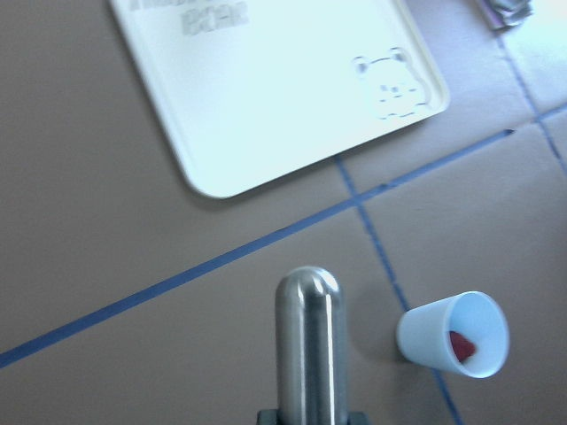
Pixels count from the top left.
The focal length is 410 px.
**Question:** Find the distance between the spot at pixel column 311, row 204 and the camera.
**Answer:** 44.6 cm.

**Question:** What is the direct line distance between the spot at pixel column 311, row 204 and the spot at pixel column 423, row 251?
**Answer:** 15.2 cm.

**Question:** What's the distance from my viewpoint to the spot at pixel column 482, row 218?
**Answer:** 54.6 cm.

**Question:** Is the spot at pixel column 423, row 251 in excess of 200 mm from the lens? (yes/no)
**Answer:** Yes.

